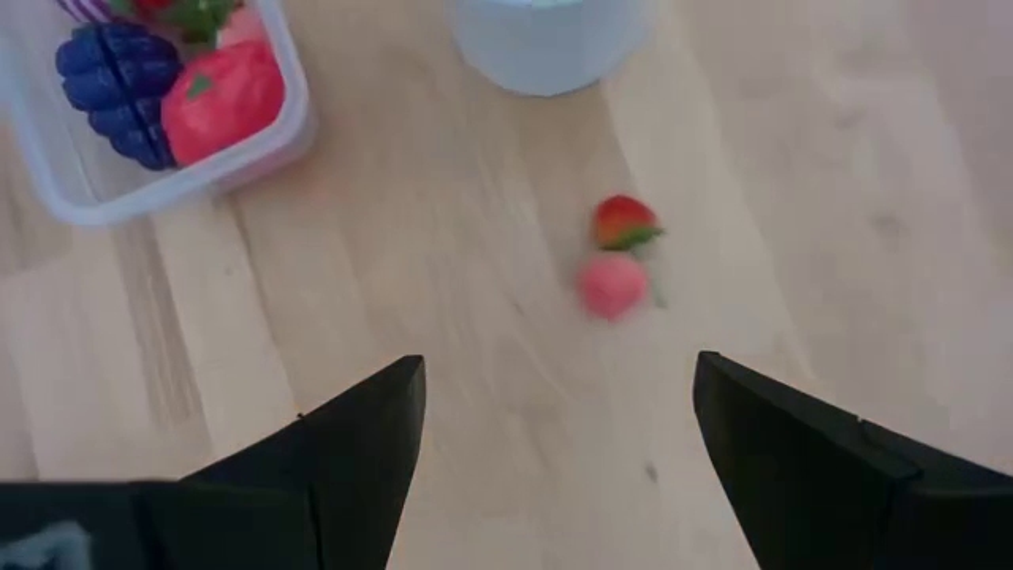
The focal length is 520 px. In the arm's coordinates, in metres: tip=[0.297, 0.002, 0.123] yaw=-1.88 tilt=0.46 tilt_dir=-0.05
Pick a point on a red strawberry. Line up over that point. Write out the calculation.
Red strawberry: pixel (624, 222)
Spot straight below the gripper: (566, 350)
Gap right in the image ≈ 0.025 m
Gap up in the image ≈ 0.055 m
Image right, in the arm's axes = (cos(yaw), sin(yaw)) = (cos(-1.88), sin(-1.88)) = (-0.304, -0.953)
Image up, in the arm's axes = (-sin(yaw), cos(yaw)) = (0.953, -0.304)
Move = gap right × image right + gap up × image up = 0.025 × (-0.304, -0.953) + 0.055 × (0.953, -0.304) = (0.045, -0.041) m
Target = tip + move = (0.297, 0.002) + (0.045, -0.041) = (0.342, -0.039) m
Distance to move = √(0.045² + (-0.041)²) = 0.061 m
Lined up already (within 0.02 m)? 0.061 ≥ 0.02, so no
